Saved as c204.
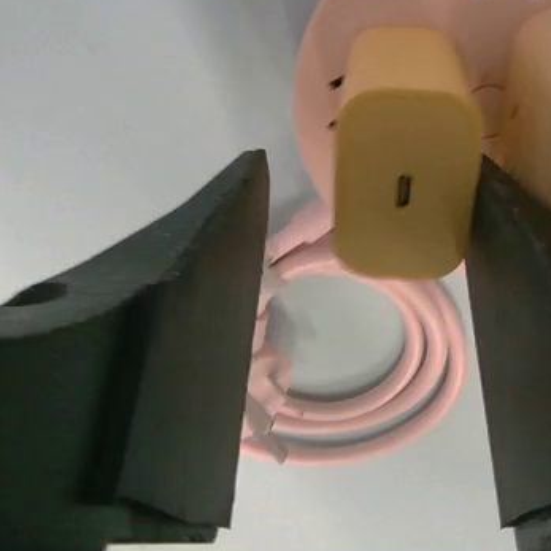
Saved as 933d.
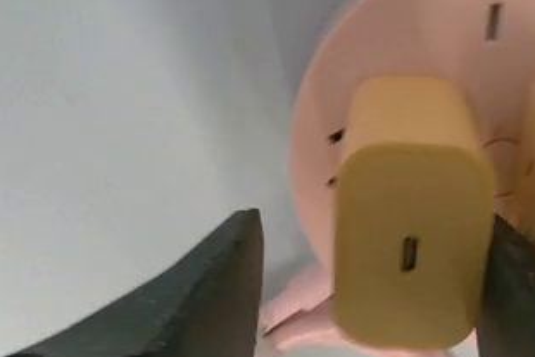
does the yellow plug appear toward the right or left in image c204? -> right
